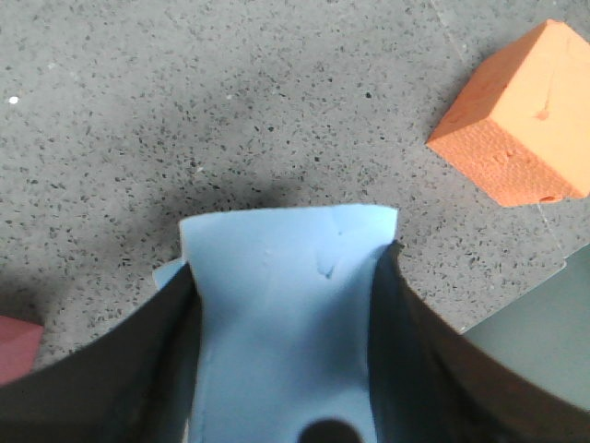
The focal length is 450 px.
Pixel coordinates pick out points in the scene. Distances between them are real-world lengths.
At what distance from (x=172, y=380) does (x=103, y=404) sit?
2.8 centimetres

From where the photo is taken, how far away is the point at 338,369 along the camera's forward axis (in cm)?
11.5

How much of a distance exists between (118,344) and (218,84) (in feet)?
0.596

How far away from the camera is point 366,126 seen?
0.251m

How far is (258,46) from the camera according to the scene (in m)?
0.245

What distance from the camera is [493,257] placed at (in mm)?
258

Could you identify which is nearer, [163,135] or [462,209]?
[163,135]

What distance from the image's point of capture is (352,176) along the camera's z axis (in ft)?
0.812

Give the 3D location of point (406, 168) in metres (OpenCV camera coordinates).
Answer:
(0.062, -0.018, 0.253)

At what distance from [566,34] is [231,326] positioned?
7.94 inches

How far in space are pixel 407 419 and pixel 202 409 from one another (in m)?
0.049

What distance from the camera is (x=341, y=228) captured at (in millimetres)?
117

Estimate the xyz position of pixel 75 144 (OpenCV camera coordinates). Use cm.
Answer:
(-10.8, -2.8, 22.3)

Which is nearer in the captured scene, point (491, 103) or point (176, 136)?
point (491, 103)

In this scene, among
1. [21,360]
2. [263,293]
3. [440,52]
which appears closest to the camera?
[263,293]

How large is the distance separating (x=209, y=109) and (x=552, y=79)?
164 mm

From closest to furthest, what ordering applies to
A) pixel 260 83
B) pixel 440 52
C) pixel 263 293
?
pixel 263 293, pixel 260 83, pixel 440 52

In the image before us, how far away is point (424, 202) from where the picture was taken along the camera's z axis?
0.253 metres

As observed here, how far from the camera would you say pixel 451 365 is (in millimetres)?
77

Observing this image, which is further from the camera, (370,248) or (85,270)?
(85,270)

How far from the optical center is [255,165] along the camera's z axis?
0.782 ft

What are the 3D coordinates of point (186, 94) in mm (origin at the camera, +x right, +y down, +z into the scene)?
(-57, -55, 235)
